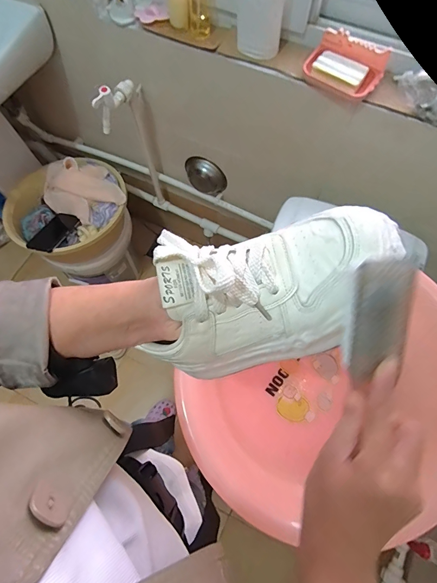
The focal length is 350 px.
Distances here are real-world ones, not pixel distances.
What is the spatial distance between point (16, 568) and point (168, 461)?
0.823 ft

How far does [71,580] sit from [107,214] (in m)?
0.942

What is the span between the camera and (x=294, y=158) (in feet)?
3.855

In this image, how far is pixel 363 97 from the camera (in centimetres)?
65.5

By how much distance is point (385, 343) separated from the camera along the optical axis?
24.5 centimetres

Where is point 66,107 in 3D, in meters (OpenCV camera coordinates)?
(-0.510, -0.617, 1.173)

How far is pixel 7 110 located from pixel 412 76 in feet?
3.683

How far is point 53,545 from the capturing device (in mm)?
205

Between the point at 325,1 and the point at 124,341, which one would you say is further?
the point at 325,1

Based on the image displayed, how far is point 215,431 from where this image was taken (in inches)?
22.06

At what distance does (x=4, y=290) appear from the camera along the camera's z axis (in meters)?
0.293

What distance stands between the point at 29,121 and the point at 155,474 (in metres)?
1.223

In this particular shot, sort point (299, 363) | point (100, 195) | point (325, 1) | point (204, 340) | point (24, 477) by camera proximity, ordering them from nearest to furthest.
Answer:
point (24, 477) → point (204, 340) → point (299, 363) → point (325, 1) → point (100, 195)

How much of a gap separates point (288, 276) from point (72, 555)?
23.1 centimetres

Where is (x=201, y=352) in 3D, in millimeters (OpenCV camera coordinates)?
(-15, 54, 311)

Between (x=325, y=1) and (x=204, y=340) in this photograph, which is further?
(x=325, y=1)

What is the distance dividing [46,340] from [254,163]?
1104 mm

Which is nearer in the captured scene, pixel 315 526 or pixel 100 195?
pixel 315 526

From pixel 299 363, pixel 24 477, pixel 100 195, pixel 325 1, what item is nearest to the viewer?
pixel 24 477

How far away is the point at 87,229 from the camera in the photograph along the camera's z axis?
1.033 metres

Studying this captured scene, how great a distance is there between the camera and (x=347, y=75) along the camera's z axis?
65.7 cm

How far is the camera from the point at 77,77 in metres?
1.101

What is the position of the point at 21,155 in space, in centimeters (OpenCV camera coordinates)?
(-64.8, -44.6, 115.1)
